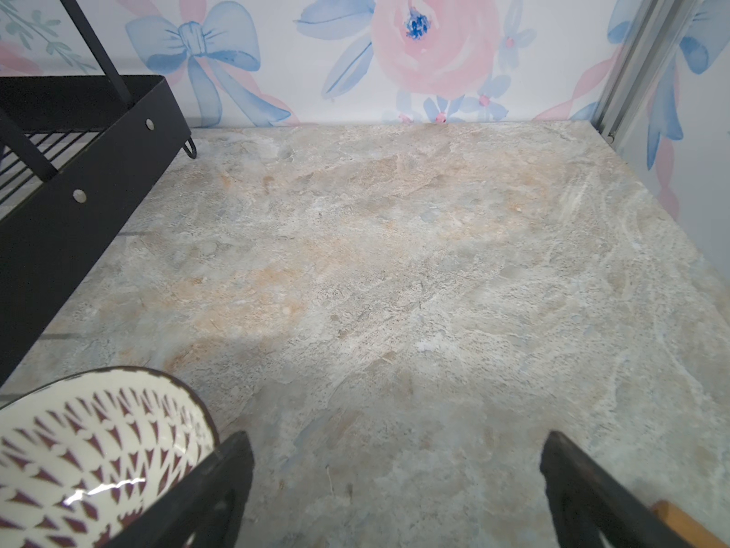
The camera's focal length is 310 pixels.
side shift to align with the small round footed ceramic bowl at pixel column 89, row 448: left 0.139 m
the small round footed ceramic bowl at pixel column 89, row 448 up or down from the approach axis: down
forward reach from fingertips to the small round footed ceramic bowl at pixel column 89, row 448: 0.026 m
